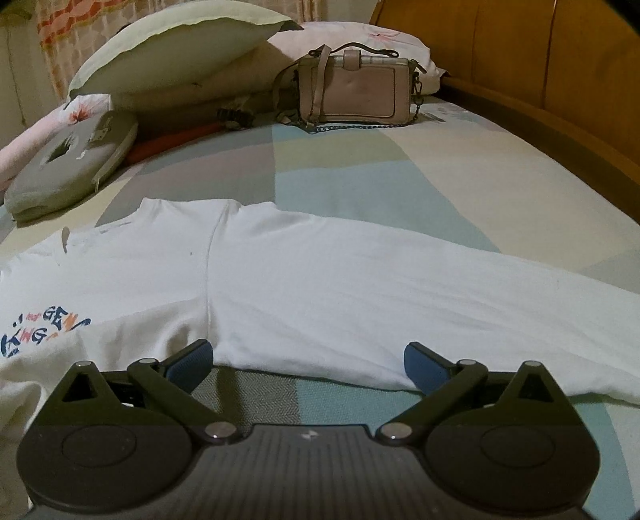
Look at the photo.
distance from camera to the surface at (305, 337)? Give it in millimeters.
about 159 mm
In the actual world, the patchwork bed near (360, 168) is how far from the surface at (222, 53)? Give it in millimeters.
about 364 mm
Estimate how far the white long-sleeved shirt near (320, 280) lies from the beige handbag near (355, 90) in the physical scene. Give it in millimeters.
about 411 mm
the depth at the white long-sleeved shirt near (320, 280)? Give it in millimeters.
about 203 mm
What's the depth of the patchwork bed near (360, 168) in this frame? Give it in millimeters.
about 331 mm
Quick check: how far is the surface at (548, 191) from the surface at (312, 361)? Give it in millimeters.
about 365 mm
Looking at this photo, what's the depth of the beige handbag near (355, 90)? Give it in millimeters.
about 445 mm
